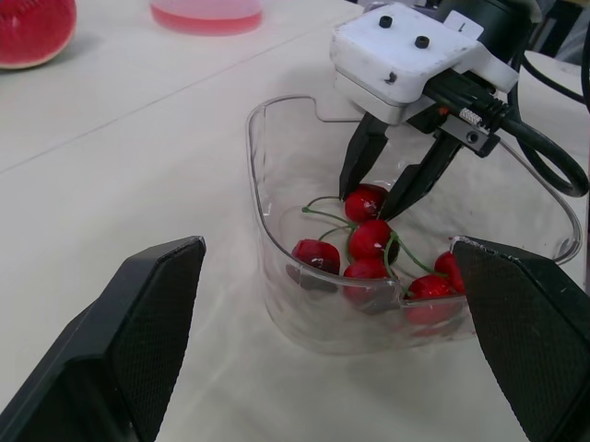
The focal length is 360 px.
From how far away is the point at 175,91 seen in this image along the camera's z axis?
36.8 cm

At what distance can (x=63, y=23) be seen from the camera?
38.0cm

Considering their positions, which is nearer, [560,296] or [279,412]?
[560,296]

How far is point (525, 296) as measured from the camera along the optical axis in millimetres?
70

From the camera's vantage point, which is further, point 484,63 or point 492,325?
point 484,63

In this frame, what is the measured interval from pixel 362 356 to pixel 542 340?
0.412 ft

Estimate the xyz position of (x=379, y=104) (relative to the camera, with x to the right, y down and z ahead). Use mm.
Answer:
(33, -48, 146)

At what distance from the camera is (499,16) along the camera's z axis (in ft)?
0.53

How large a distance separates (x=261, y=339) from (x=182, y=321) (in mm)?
106

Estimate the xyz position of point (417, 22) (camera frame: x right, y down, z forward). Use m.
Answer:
(0.050, -0.084, 0.150)

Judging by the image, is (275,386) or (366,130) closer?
(275,386)

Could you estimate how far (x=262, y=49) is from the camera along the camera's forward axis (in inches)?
18.72

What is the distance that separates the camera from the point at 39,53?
372 mm

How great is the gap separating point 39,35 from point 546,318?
490 millimetres

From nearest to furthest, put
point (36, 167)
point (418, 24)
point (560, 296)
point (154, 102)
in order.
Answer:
point (560, 296)
point (418, 24)
point (36, 167)
point (154, 102)

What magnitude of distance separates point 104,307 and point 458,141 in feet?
0.57

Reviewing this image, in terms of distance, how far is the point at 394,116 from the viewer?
147mm

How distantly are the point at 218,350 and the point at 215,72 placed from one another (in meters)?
0.33

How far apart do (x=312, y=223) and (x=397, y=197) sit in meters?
0.06

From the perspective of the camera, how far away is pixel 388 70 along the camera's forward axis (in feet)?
0.44

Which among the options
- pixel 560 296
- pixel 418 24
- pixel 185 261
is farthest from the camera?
pixel 418 24

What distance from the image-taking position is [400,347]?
0.610 ft

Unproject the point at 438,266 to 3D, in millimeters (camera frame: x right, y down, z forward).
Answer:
(87, 27, 222)
